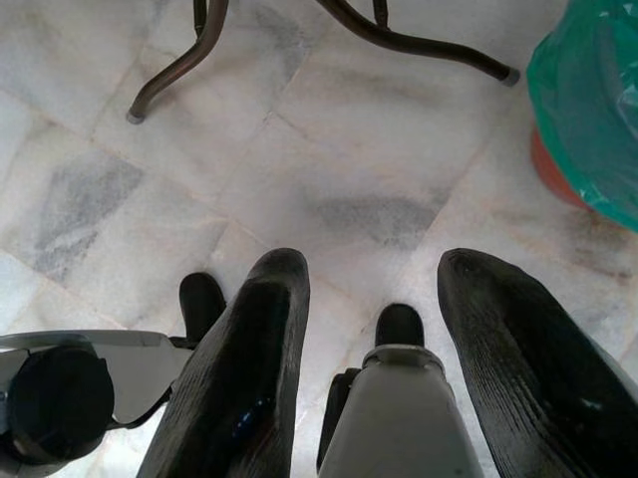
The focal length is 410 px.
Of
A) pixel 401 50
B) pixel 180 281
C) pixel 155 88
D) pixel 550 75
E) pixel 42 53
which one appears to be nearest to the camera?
pixel 550 75

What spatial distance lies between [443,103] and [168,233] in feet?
1.65

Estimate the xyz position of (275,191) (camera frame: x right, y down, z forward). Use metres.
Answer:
(-0.074, -0.075, 0.666)

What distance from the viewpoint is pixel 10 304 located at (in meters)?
0.72

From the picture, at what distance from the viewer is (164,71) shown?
57.8cm

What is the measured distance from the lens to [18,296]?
71.8 centimetres

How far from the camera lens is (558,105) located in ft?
1.34

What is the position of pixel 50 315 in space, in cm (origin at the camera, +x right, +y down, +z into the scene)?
(-47.6, 13.7, 70.4)

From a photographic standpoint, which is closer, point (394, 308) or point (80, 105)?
point (394, 308)

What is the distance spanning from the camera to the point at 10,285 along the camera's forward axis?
72.2 cm

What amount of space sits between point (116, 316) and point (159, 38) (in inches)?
19.81

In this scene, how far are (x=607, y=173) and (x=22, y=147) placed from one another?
0.92m

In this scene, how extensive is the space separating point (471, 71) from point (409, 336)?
1.403 ft

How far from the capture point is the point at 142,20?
736mm

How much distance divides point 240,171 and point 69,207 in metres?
0.33

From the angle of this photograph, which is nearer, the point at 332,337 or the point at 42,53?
the point at 332,337

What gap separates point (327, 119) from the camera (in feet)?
2.18

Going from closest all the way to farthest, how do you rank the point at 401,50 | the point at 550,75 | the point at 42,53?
1. the point at 550,75
2. the point at 401,50
3. the point at 42,53

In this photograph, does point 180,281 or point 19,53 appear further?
point 19,53

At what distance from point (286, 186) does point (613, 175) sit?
0.44 metres

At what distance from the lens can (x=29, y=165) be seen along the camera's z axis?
0.74 m

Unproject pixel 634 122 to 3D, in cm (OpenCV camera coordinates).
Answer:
(26.4, -9.6, 33.6)

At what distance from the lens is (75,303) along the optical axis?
0.70 m
